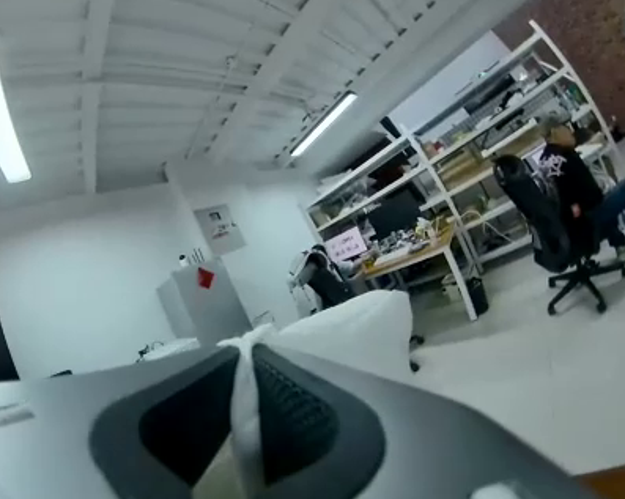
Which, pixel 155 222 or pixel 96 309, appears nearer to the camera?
pixel 96 309

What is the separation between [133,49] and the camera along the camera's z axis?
3.257ft

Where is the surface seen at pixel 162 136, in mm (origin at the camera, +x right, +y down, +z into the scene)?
(-1478, -1167, 1894)

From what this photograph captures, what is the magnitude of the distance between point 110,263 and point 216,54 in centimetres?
205.4

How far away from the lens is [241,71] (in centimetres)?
173.3

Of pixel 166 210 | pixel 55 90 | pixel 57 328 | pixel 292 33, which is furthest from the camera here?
pixel 166 210

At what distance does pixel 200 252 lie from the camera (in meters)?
2.155

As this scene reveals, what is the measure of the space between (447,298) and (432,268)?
480 mm

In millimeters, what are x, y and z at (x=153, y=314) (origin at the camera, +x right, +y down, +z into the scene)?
(-1351, 595, 1703)

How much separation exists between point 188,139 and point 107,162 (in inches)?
36.14

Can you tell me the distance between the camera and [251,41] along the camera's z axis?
148.9 cm

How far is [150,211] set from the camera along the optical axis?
6.579 feet

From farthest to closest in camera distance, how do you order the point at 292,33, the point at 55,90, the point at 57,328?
the point at 292,33 → the point at 57,328 → the point at 55,90

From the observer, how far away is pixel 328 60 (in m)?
2.137

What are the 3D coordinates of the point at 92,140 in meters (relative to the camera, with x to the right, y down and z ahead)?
(-1.765, -0.901, 1.259)

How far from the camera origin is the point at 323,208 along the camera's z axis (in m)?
3.247

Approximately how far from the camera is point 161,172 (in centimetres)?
230.2

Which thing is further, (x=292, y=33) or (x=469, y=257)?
(x=469, y=257)

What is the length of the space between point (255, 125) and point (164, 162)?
3.919 feet

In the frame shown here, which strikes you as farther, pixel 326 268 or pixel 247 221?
pixel 247 221

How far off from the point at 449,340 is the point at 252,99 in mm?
2719

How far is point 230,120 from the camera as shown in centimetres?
220.6

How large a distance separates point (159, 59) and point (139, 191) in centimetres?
137.7
